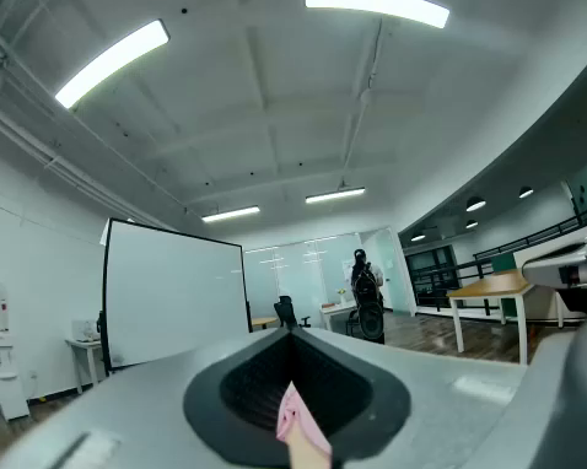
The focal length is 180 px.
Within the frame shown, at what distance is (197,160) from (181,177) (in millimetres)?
657

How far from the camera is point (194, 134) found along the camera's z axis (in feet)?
8.267

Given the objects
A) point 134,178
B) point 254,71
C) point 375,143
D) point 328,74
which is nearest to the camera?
point 254,71

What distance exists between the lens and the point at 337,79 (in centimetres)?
212.8

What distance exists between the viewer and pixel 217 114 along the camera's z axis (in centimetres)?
236.2

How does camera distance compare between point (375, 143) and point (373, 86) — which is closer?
point (373, 86)

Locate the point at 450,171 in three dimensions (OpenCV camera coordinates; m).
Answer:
(2.523, -1.026, 2.413)

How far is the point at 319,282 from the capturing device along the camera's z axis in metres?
4.152

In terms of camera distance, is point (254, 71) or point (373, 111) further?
point (373, 111)

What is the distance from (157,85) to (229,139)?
54.68 inches

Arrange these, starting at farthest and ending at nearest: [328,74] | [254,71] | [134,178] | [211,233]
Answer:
[211,233], [134,178], [328,74], [254,71]

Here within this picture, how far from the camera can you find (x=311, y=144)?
330.3 cm

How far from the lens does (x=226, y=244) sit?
1653mm

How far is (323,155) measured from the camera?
3630 mm

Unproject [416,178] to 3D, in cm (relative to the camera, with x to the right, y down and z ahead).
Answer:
(256.1, -116.6, 338.8)

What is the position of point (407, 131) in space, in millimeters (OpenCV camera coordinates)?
(2301, -2077, 3165)

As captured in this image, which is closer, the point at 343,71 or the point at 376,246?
the point at 343,71

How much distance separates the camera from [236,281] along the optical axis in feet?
5.369

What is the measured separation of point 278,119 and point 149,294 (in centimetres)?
275.9

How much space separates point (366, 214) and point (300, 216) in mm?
1736

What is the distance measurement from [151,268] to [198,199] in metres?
3.236

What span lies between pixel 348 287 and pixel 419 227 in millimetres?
2588

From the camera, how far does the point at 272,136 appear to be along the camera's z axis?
299.0cm
